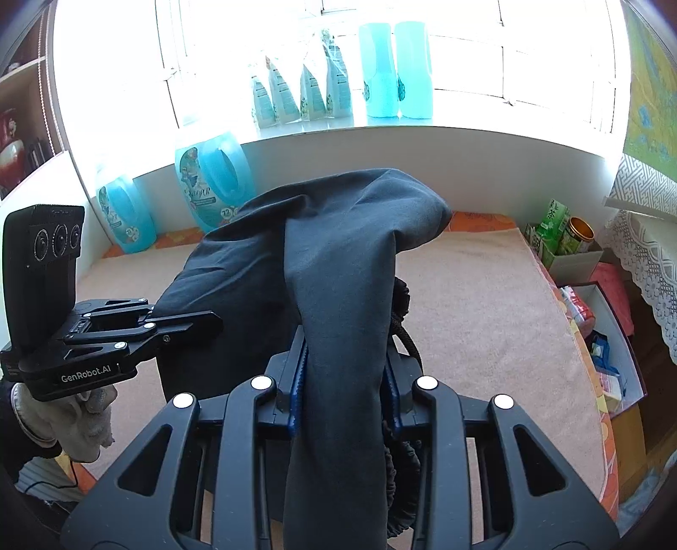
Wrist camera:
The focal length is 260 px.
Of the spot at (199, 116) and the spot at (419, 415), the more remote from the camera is the spot at (199, 116).
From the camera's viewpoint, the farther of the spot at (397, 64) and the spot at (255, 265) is the spot at (397, 64).
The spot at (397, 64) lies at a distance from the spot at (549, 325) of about 54cm.
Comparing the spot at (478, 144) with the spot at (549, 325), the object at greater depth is the spot at (478, 144).
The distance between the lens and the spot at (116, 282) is 46cm.
